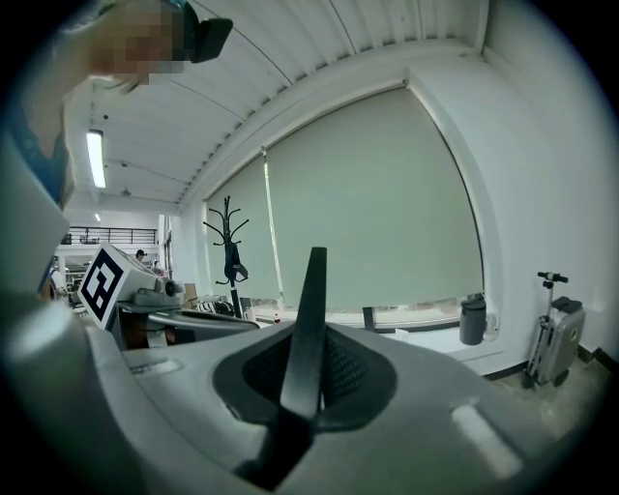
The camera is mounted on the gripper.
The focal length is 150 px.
The spot at pixel (268,264) is how far from the camera? Tell me briefly. The depth at the spot at pixel (268,264) is 1.6 m.
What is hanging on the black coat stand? A dark item that looks like a cap or bag is hanging on the coat stand.
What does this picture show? It shows a wide fisheye view of a white-walled workspace, with a gripper in front, large window blinds behind it, and a person at the upper left.
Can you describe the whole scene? A fisheye camera looks past a dark gripper part over a pale grey surface towards large windows covered by pale blinds. A black coat stand and a black-and-white square marker are on the left, along with cluttered work areas further back. On the right, a grey wheeled case with a handle stands on the floor by a white wall.
distance camera the pale blind near (376,204)
Use a full sentence. The estimated depth of the pale blind near (376,204) from the camera is 1.0 m.
